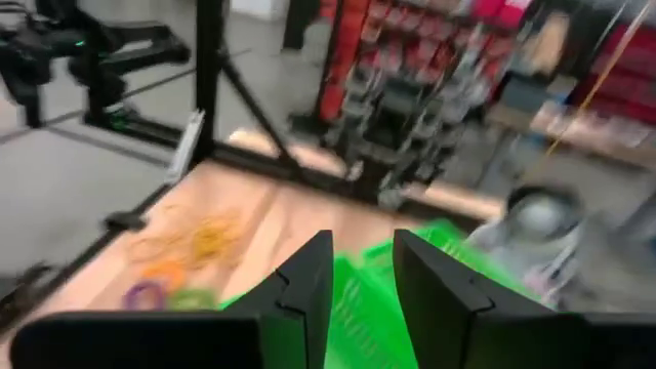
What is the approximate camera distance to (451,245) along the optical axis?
1.051 feet

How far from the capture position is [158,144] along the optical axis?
2.452 feet

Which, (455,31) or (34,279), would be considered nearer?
(34,279)

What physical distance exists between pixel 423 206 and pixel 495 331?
0.721 m

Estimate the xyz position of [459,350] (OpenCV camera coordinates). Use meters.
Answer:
(0.024, 0.030, 0.061)

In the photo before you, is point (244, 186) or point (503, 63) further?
point (503, 63)

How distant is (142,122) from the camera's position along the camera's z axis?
76.8 cm

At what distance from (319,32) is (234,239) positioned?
2397mm

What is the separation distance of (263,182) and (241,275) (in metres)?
0.258

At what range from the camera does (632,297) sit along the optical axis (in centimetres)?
197.2

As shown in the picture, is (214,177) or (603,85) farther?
(603,85)

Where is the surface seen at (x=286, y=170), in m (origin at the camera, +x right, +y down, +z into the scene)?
(-0.095, -0.034, 0.735)

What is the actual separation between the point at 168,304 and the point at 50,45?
19.04 inches

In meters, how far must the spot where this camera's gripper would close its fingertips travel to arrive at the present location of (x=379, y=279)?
0.161

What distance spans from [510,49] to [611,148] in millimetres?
854

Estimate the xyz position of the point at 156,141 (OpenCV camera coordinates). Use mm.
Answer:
(-391, -100, 745)

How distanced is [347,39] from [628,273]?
2.490 metres

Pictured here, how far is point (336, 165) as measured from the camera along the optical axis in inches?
31.33

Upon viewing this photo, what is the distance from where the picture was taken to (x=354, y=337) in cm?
27.1

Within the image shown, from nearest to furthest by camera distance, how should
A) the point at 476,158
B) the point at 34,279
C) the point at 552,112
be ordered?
the point at 34,279
the point at 552,112
the point at 476,158

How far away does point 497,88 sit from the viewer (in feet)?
6.845

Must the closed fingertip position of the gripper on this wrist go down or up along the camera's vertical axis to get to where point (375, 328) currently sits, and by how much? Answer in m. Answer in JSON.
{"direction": "down", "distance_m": 0.090}

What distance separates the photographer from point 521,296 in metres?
0.061

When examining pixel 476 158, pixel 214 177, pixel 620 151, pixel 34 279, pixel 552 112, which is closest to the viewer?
pixel 34 279

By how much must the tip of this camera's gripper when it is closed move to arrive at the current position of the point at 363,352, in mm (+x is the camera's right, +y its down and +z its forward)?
(16, 114, 155)

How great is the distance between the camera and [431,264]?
7.6 cm

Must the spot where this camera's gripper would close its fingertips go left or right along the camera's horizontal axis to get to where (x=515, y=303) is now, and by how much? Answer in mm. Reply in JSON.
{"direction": "right", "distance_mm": 23}
